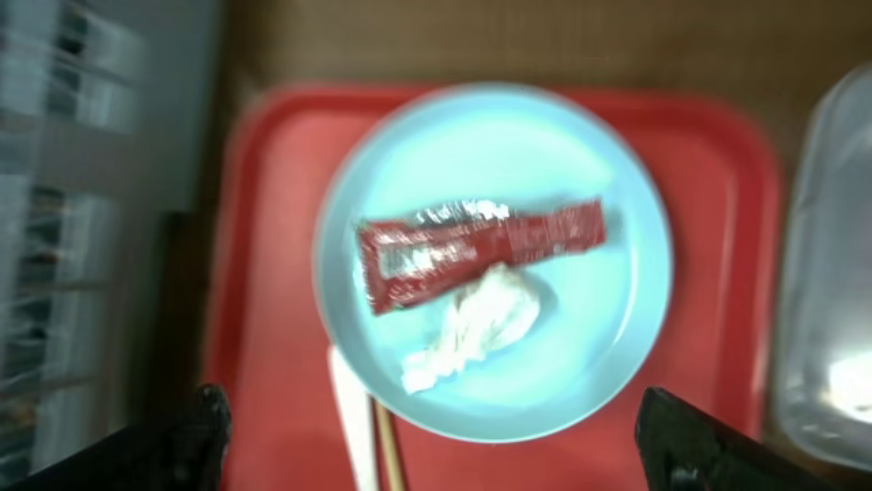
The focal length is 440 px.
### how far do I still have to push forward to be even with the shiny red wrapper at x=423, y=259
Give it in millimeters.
145

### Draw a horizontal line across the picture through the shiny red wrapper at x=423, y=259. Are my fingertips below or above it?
below

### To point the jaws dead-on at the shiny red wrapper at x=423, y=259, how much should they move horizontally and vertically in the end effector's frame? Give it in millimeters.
6 to the left, 37 down

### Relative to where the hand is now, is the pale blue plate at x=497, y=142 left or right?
right

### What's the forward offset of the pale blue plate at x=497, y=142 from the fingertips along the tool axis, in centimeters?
16.7

